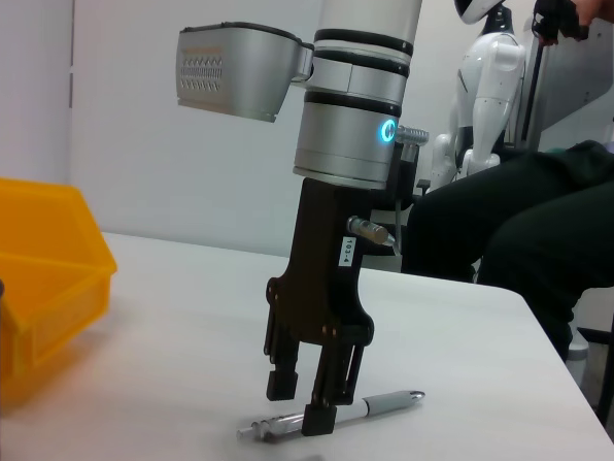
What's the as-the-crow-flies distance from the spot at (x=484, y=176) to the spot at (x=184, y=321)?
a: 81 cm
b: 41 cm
a
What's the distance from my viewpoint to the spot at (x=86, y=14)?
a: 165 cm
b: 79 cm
b
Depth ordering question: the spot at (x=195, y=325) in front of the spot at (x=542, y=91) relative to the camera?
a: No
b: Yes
b
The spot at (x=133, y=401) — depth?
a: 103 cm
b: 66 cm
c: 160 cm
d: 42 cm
d
